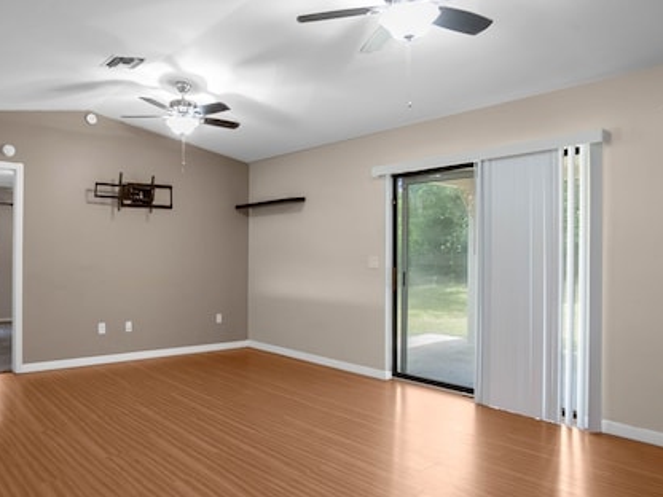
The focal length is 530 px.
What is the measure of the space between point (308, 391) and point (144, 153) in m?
3.44

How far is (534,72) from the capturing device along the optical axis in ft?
13.3

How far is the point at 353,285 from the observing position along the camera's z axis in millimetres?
5871

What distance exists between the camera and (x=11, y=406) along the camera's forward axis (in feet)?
13.4

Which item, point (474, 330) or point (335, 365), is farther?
point (335, 365)

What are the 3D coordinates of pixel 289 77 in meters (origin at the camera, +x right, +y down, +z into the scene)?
(-0.36, -1.42, 4.36)

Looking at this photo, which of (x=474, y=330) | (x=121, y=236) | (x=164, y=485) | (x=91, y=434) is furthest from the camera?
(x=121, y=236)

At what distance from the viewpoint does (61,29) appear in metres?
3.22

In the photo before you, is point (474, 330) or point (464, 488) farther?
point (474, 330)

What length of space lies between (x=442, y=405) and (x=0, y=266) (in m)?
8.50

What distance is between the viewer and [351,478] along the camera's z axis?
302 cm

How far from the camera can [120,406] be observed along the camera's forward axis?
4191 millimetres

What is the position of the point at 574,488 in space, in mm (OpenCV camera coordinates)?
(1304, 1304, 3054)

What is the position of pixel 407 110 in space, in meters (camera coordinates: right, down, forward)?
(0.68, -1.27, 4.99)

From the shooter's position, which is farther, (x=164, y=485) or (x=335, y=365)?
(x=335, y=365)

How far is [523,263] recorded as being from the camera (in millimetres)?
4417

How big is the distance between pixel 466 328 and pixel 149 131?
425 cm

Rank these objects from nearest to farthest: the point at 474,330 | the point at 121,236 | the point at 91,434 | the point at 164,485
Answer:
1. the point at 164,485
2. the point at 91,434
3. the point at 474,330
4. the point at 121,236

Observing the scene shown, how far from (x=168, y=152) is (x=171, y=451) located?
411cm

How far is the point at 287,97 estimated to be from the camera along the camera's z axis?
485cm

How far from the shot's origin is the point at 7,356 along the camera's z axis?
611 cm

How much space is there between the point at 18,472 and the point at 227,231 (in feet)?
14.4

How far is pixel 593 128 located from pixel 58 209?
5118 millimetres
